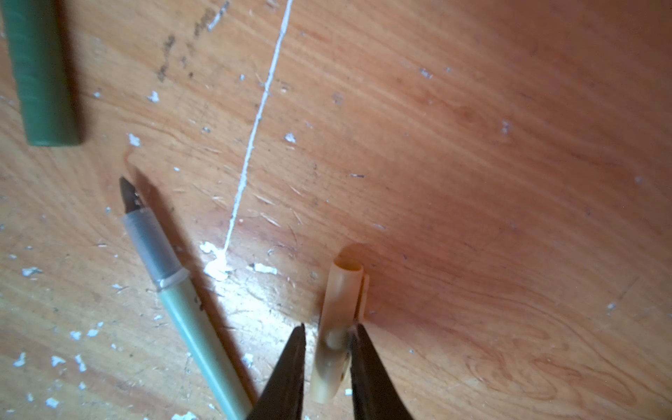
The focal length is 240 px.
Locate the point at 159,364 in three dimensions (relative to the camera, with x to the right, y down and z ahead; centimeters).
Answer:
(-8.0, 7.0, 11.1)

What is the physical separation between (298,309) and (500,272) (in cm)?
8.9

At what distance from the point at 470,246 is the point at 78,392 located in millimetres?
195

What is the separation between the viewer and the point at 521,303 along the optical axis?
10.4cm

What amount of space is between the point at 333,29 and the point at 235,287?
0.348ft

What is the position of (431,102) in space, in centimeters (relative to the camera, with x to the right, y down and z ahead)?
(4.0, -3.7, 9.1)

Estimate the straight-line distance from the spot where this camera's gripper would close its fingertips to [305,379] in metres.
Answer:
0.033

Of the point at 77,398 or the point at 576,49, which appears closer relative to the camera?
the point at 576,49

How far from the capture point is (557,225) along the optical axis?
0.098 meters

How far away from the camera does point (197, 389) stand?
4.45 inches

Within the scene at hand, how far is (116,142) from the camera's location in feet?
0.312

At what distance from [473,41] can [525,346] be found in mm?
124

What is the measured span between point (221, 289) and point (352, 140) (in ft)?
0.272

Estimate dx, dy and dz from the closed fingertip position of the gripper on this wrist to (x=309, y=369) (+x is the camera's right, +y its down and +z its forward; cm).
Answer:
(-1.0, 2.1, 1.5)

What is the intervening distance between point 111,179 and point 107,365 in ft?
0.273

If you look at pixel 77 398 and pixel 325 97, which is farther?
pixel 77 398

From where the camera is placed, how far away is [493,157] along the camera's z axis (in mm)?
94

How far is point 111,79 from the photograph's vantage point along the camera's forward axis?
0.091 m

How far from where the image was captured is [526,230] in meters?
0.099

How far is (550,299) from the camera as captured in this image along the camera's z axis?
10.3 centimetres

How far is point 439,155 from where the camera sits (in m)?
0.094

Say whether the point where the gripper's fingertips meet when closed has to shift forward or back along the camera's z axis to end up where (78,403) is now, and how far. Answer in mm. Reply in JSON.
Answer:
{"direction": "forward", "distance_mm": 20}

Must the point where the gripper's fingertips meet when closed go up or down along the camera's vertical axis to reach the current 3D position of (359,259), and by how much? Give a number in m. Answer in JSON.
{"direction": "up", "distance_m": 0.029}

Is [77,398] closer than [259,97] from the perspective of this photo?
No

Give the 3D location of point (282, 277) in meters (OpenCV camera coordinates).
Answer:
(-0.020, 0.030, 0.103)
